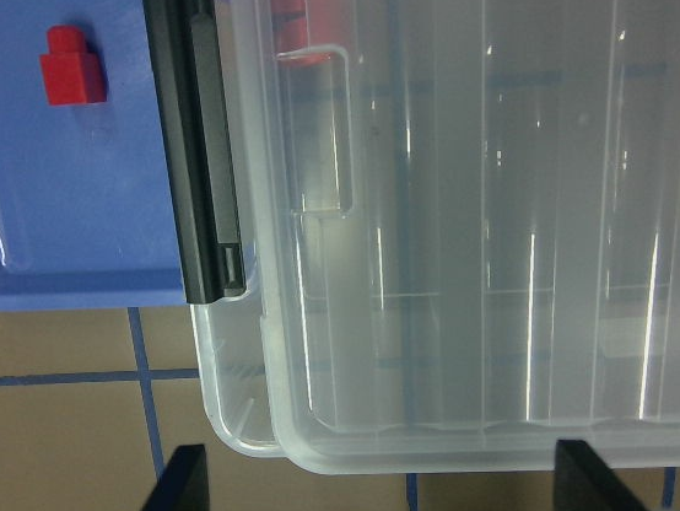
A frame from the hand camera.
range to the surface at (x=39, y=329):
20.2 inches.
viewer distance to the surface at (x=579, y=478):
5.1 inches.
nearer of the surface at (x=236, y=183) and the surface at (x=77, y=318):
The surface at (x=236, y=183).
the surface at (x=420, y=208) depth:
18.5 inches.
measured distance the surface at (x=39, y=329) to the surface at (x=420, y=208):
14.0 inches.
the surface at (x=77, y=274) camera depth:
19.3 inches.
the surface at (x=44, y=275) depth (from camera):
19.3 inches.
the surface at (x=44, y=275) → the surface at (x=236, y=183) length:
11.0 inches.
